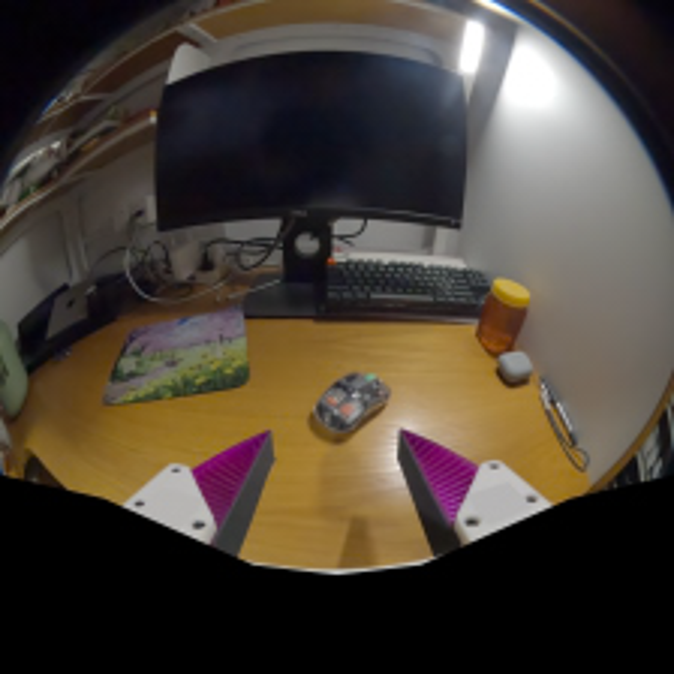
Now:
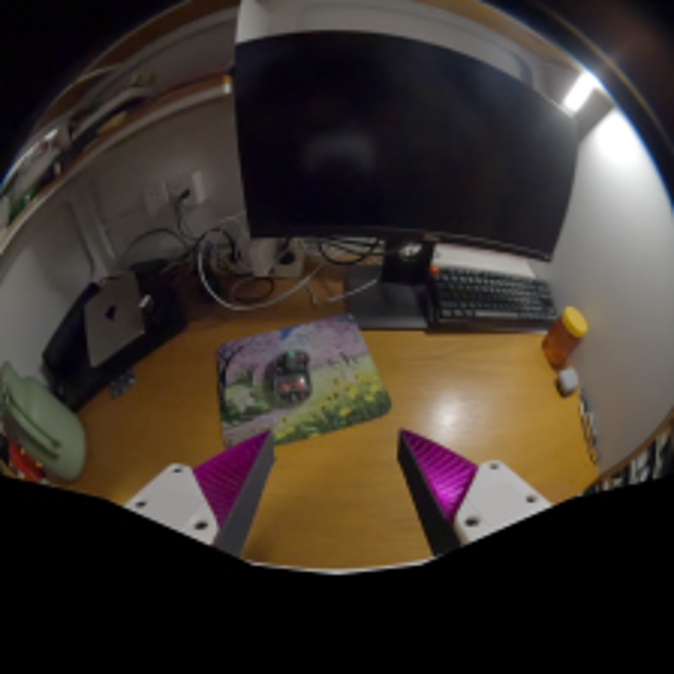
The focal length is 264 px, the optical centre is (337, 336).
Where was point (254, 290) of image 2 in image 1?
[175, 292]
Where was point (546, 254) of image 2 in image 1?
[453, 218]
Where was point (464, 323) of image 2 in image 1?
[361, 310]
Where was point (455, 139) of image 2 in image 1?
[309, 119]
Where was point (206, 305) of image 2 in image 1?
[137, 304]
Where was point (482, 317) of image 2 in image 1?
[381, 299]
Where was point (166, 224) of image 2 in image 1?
[127, 242]
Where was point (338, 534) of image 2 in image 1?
hidden
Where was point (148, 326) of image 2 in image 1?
[90, 312]
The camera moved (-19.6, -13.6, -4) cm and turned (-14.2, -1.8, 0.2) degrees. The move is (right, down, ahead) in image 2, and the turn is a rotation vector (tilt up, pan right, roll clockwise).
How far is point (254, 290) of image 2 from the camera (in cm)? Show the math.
Same point in image 1: (175, 292)
Lens distortion: too large to triangulate
Depth: about 56.6 cm
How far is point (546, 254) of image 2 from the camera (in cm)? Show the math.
Same point in image 1: (453, 218)
Lens distortion: too large to triangulate
Depth: about 36.7 cm
